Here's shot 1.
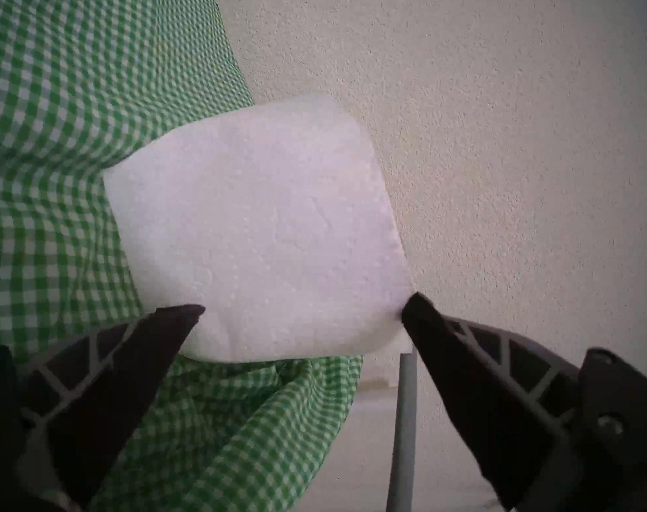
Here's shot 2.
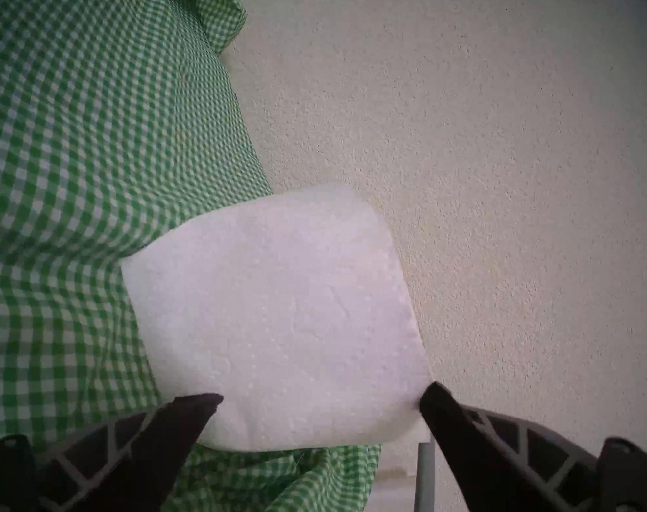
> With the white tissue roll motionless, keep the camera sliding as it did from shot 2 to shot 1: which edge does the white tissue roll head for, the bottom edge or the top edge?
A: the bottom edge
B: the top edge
B
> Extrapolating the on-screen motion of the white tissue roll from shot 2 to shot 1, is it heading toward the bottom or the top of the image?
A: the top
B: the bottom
A
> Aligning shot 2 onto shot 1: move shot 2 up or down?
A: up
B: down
A
